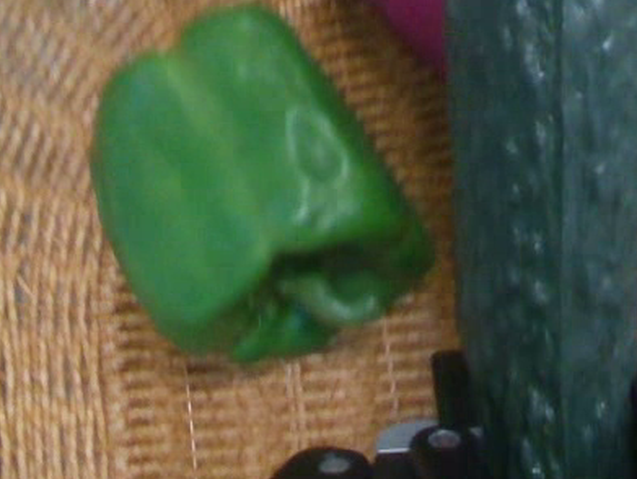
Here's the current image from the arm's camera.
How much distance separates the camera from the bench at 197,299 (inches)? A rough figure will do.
Can't see any bench
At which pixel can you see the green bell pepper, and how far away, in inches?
251,233, 9 inches
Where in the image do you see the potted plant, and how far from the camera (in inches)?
Not in view
